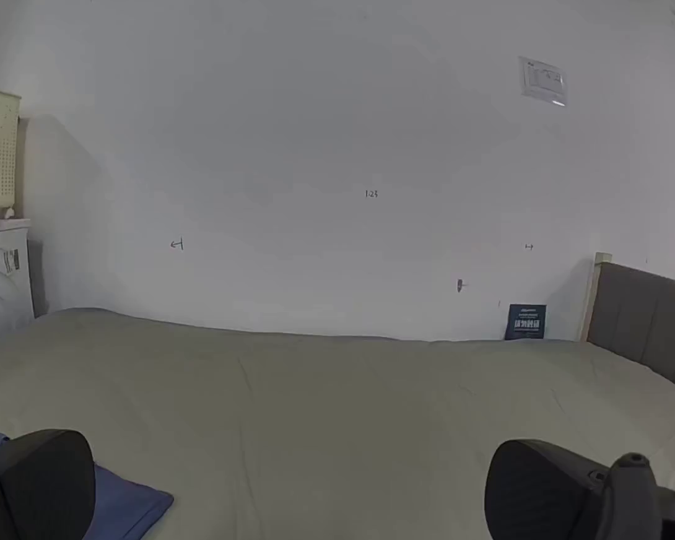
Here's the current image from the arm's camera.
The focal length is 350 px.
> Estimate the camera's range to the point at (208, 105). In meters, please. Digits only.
1.023
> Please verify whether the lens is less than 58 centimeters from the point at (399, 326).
No.
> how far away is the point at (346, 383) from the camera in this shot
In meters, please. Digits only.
0.799
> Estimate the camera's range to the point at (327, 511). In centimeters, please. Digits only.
40.4
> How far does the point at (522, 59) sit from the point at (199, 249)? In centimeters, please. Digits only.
137.5
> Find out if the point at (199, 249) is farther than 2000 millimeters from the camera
No.
